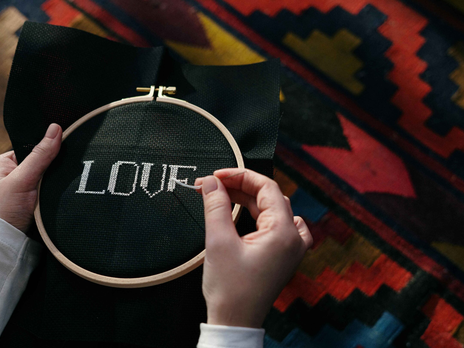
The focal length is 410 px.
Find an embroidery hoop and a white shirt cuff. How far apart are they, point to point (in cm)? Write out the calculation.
Embroidery hoop: pixel (165, 274), depth ≈ 41.1 cm
White shirt cuff: pixel (231, 341), depth ≈ 35.0 cm
Offset in the image plane ≈ 7.5 cm
Depth offset = 41.1 − 35.0 = 6.1 cm
Distance = √(offset in the image plane² + depth offset²) = √(7.5² + 6.1²) = 9.7 cm
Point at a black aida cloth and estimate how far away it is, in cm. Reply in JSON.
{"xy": [133, 218], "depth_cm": 43.0}
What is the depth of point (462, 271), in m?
0.619
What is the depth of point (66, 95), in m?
0.495
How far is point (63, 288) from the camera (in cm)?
44.3
